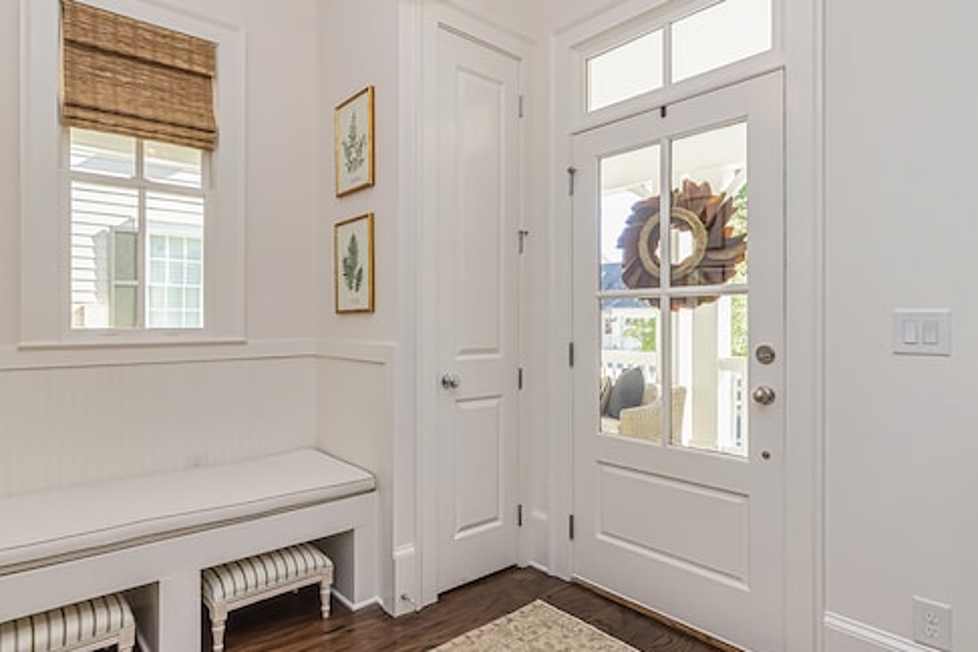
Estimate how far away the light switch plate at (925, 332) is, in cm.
171.5
